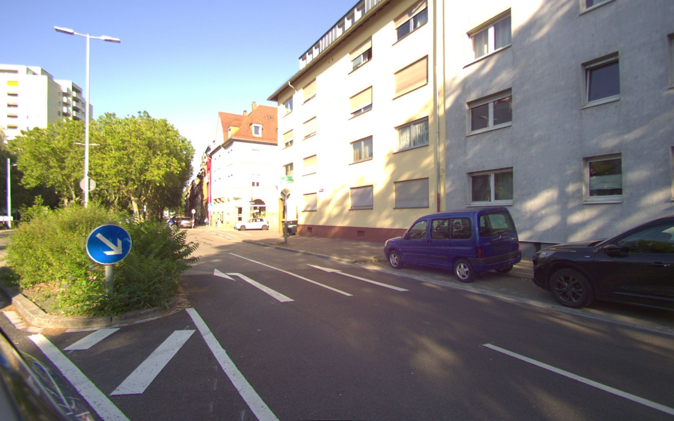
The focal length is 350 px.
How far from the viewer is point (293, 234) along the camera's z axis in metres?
29.0

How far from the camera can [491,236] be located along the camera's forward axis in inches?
331

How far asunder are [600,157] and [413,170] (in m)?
7.62

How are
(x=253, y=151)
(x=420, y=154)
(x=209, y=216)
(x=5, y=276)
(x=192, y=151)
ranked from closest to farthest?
(x=5, y=276) → (x=420, y=154) → (x=253, y=151) → (x=209, y=216) → (x=192, y=151)

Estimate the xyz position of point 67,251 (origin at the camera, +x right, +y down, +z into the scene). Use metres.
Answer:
(-5.31, 0.82, 7.03)

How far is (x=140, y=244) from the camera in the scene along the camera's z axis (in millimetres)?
7079

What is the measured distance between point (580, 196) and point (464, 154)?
14.9 feet

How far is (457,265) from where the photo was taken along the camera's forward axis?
872 cm

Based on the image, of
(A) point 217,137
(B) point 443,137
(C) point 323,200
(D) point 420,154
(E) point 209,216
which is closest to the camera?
(B) point 443,137

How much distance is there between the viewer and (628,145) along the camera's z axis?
942cm

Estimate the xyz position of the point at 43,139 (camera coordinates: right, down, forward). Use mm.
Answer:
(-34680, -8156, 42068)

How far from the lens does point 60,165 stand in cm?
4903

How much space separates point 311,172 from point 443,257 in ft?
59.9

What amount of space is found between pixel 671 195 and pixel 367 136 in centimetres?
1348

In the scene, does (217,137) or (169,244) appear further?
(217,137)

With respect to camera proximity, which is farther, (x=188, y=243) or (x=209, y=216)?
(x=209, y=216)

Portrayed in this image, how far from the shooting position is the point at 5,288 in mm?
6432

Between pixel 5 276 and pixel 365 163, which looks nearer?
pixel 5 276

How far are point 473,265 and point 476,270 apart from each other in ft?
0.40

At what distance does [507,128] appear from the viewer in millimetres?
12417

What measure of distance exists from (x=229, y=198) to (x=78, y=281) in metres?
43.3

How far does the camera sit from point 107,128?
41067 millimetres

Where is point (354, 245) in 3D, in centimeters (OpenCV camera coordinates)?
(121, 188, 1883)
